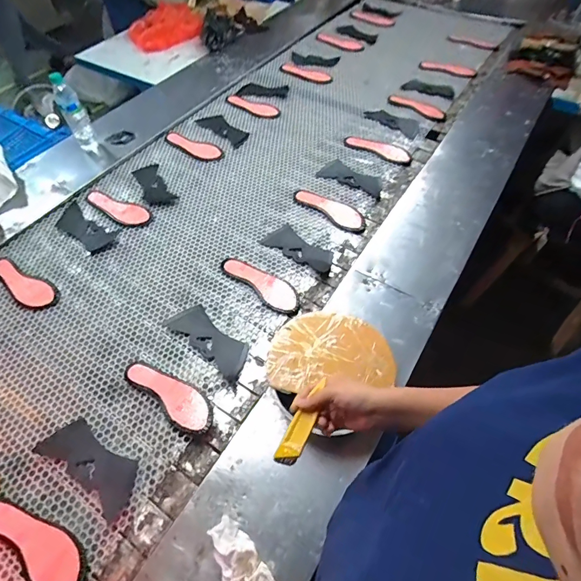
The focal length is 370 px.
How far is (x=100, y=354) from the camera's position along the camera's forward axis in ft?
2.762

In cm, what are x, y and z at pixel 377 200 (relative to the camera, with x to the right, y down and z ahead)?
(25.5, -26.5, 109.2)

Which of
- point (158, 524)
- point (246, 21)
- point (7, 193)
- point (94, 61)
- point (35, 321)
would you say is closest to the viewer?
point (158, 524)

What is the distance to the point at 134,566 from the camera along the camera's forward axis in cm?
62.0

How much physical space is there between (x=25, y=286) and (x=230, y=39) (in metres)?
1.381

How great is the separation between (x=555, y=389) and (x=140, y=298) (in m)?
0.862

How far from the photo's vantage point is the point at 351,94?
1.420m

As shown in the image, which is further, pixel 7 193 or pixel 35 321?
pixel 7 193

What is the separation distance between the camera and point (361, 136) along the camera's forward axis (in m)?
1.256

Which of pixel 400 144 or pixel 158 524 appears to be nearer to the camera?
pixel 158 524

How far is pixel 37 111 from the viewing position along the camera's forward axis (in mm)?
2170

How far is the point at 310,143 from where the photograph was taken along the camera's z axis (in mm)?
1252

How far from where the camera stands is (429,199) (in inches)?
41.46

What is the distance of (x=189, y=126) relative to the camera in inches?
51.94

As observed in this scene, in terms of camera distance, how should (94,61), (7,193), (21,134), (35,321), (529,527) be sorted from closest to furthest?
(529,527) < (35,321) < (7,193) < (21,134) < (94,61)

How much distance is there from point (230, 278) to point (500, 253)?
3.512 ft

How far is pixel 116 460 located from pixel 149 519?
126 millimetres

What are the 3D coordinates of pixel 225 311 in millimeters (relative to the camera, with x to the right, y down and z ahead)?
(-157, 50, 894)

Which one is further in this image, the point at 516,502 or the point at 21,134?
the point at 21,134

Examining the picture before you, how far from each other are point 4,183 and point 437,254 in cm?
123.1

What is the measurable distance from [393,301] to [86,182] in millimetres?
995

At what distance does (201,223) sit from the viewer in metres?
1.061

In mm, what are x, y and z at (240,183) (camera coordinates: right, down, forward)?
(-156, -334, 1161)
